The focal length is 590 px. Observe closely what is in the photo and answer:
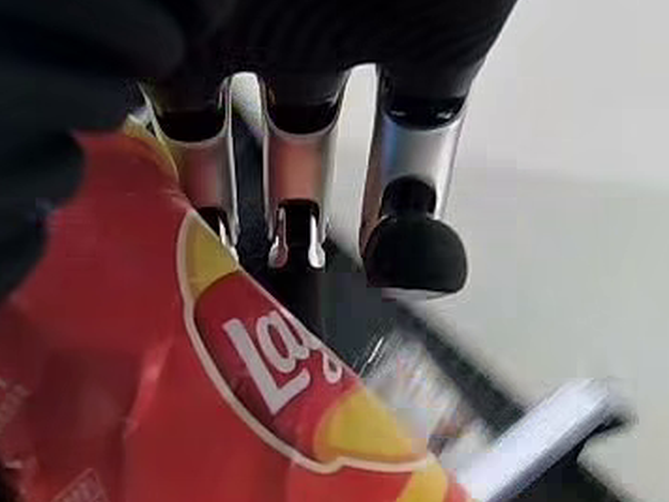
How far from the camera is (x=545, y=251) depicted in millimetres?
758

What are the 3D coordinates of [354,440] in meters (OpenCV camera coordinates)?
(0.003, 0.032, 0.097)

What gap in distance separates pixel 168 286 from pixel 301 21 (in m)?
0.04

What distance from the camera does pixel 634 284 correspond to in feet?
2.35

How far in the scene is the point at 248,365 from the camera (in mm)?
95

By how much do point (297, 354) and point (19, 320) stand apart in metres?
0.05

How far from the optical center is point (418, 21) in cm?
8.8

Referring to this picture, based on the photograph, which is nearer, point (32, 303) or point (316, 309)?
point (32, 303)

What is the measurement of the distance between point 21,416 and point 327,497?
2.02 inches

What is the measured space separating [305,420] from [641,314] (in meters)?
0.70

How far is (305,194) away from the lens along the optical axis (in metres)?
0.14

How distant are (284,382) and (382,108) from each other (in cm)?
6.2

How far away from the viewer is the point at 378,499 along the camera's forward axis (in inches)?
3.69

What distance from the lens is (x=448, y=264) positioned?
13.1 centimetres

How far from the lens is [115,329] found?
91 mm

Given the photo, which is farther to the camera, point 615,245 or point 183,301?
point 615,245

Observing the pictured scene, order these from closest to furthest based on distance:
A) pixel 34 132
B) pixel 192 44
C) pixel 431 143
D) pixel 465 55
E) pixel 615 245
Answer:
pixel 34 132 < pixel 192 44 < pixel 465 55 < pixel 431 143 < pixel 615 245

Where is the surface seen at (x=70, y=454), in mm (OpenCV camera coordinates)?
(-42, 32, 86)

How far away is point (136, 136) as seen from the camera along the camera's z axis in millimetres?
118

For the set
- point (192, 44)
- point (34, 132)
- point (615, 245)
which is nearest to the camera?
point (34, 132)

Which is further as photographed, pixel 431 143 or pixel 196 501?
pixel 431 143

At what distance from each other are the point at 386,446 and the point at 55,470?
54 mm

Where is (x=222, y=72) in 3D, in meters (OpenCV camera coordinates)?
(-0.018, -0.028, 0.095)
